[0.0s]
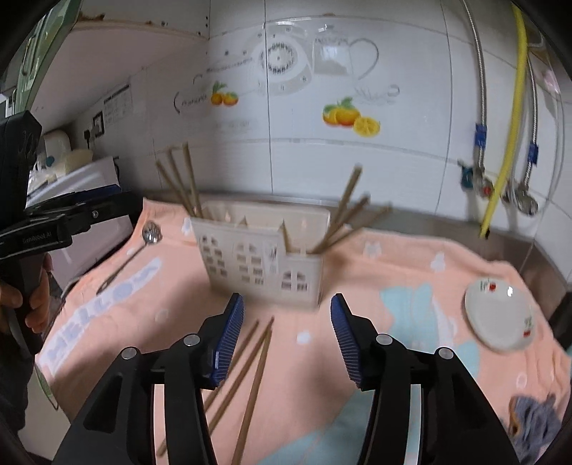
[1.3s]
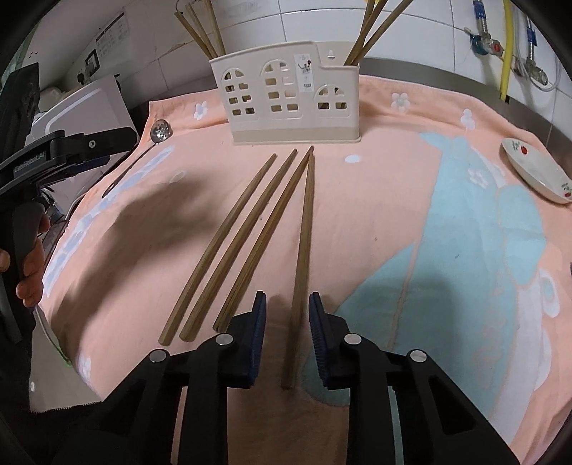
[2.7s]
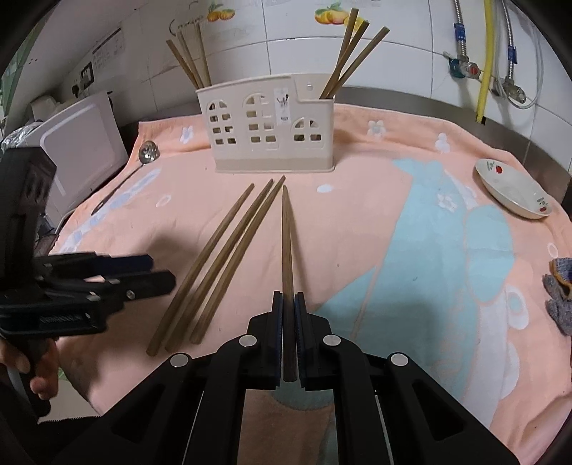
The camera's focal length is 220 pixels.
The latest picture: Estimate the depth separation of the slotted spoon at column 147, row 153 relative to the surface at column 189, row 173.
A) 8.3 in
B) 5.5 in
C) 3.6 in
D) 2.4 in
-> C
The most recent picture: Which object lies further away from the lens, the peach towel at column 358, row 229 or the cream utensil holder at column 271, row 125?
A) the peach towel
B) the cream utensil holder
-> B
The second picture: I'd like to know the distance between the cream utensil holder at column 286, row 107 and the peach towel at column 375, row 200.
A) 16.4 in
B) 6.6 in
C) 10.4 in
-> B
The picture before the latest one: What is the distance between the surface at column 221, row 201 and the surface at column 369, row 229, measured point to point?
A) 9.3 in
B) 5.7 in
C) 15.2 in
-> B
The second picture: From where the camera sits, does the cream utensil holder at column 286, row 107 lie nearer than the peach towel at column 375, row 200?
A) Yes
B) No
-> B
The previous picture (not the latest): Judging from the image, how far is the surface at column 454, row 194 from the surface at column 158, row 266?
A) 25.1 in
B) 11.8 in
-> B
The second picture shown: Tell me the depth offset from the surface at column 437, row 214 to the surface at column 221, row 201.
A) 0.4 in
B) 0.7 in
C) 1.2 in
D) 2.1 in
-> D
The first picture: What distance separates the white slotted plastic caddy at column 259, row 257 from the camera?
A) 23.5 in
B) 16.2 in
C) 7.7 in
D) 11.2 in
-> D
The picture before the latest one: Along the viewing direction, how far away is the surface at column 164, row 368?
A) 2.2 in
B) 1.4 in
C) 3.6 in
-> A
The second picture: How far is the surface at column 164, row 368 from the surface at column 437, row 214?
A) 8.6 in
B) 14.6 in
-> A
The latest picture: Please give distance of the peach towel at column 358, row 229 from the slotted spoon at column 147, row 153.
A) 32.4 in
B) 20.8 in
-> B
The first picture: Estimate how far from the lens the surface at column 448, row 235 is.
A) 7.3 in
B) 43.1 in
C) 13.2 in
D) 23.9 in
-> C
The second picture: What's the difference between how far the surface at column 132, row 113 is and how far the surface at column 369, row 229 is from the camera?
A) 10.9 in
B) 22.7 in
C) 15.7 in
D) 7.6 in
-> A
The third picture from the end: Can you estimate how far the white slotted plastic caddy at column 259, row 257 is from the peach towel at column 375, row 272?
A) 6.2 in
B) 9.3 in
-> B
